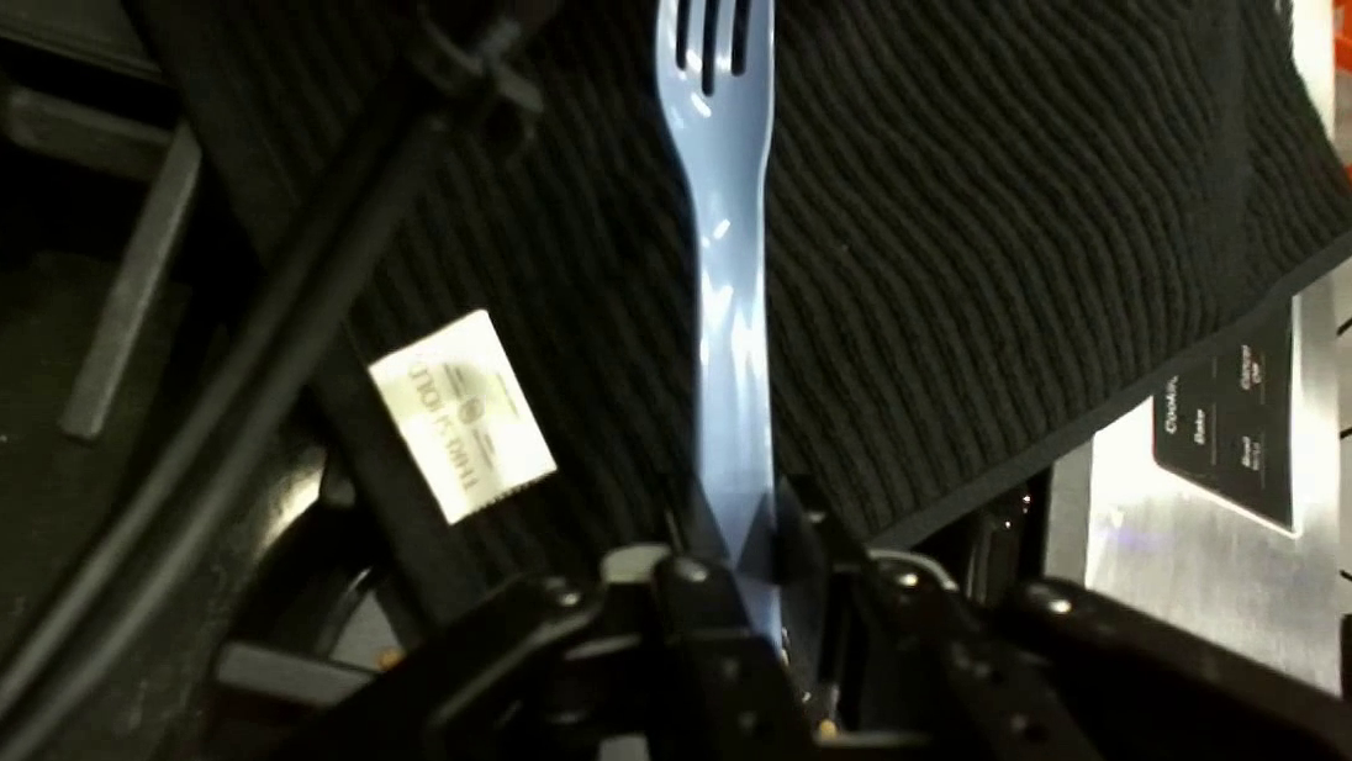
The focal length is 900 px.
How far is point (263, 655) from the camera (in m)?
0.194
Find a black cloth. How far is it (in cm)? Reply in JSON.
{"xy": [1059, 195], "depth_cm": 24.2}
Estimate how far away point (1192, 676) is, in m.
0.105
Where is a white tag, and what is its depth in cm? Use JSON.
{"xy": [444, 380], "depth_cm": 20.2}
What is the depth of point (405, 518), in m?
0.199
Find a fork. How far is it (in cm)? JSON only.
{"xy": [691, 51], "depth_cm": 18.6}
